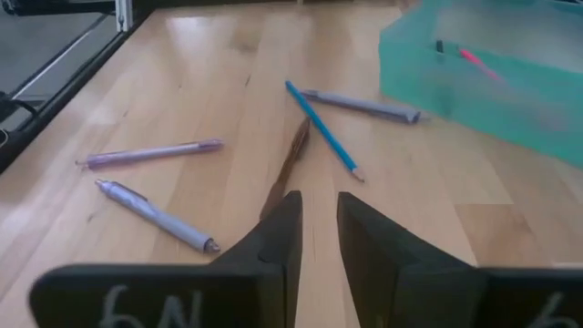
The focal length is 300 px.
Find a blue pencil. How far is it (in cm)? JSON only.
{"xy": [294, 91], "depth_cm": 35.3}
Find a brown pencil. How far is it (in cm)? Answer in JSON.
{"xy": [302, 135], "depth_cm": 29.9}
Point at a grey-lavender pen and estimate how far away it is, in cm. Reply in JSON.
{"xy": [97, 160], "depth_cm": 28.7}
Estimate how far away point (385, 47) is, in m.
0.306
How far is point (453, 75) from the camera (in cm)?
27.5
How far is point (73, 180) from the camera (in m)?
0.279
